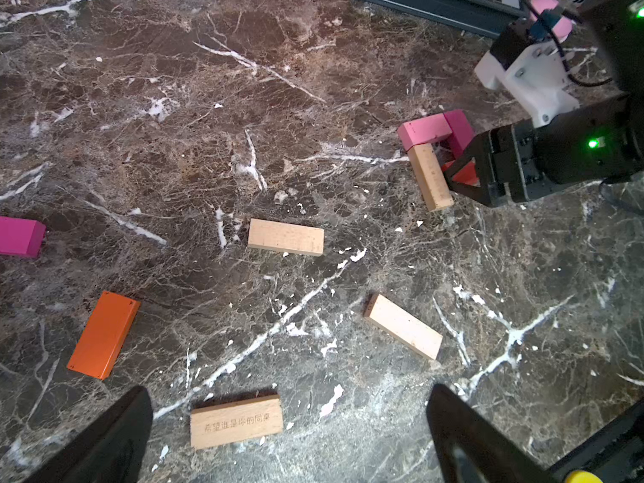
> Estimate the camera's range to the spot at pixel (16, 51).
25.7 cm.
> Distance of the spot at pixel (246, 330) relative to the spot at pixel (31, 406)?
17.6 cm.
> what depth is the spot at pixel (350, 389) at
27.6 cm.
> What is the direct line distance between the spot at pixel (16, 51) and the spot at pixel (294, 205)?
32.9 cm.
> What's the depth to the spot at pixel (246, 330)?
26.0 cm.
